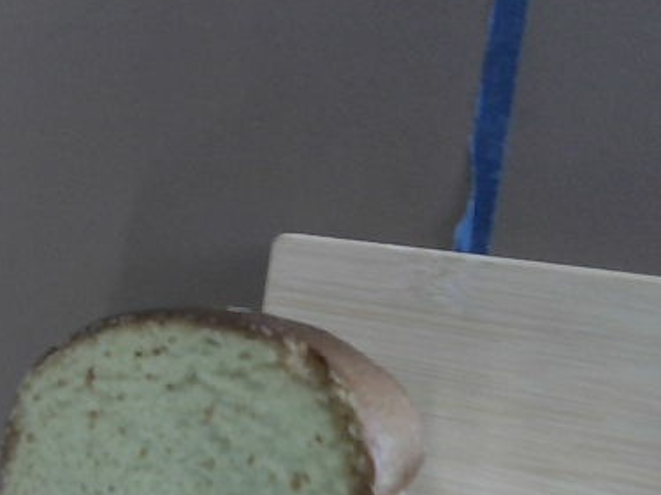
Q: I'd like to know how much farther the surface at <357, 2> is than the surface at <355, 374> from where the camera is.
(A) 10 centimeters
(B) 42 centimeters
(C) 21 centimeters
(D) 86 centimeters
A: (A)
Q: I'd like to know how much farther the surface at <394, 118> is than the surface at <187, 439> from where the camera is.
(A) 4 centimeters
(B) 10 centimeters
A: (B)
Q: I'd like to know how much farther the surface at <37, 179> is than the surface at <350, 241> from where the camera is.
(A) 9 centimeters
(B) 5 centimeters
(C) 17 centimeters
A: (B)
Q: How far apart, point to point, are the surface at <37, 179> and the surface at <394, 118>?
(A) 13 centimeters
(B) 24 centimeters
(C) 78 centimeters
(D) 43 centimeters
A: (A)
